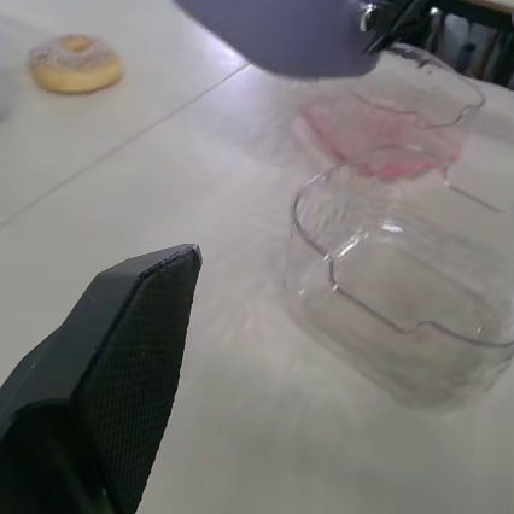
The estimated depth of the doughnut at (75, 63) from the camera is forty-five centimetres.
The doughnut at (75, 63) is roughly nine centimetres across.
